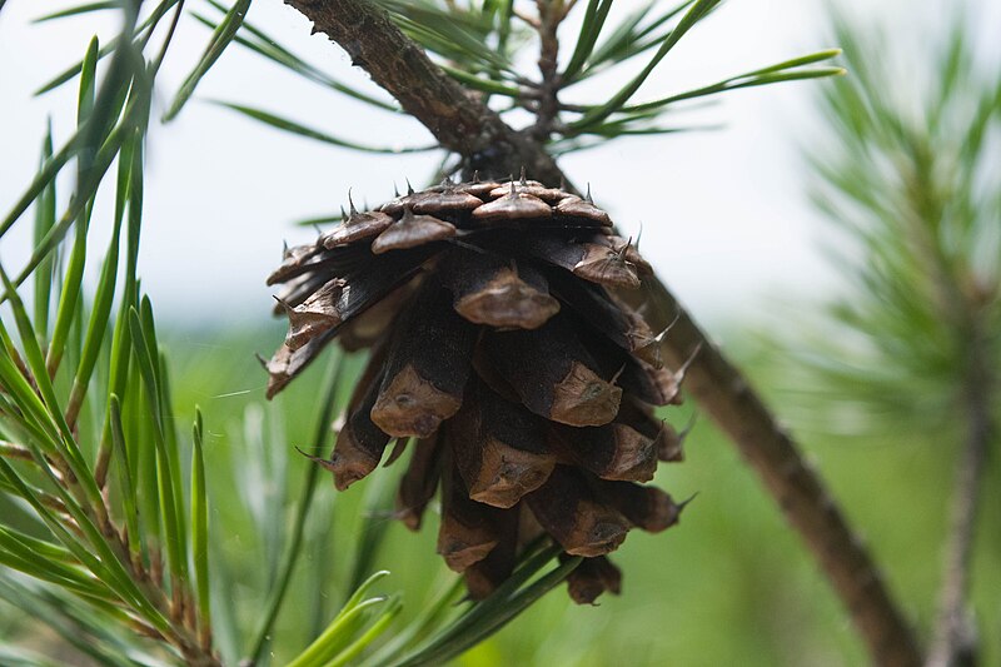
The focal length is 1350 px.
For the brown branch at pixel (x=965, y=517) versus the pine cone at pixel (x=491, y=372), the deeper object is the brown branch.
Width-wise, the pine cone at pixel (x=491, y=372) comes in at 0.060 m.
